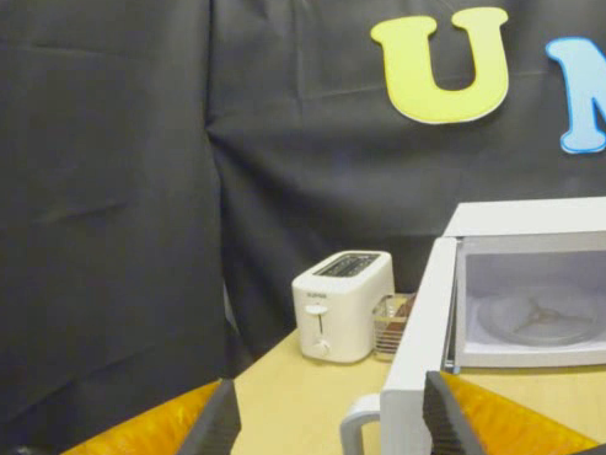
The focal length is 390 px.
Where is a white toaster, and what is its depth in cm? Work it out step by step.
Pixel: (341, 288)
Edges: (294, 306), (375, 306)
Size in pixels = 375 - 294 = 81 px
Real size ~ 14.4 cm
Distance from the camera = focal length * real size / size in pixels = 390 * 14.4 / 81 = 69.3 cm
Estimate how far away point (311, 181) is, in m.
1.022
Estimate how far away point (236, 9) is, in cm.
104.9
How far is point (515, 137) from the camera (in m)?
0.845
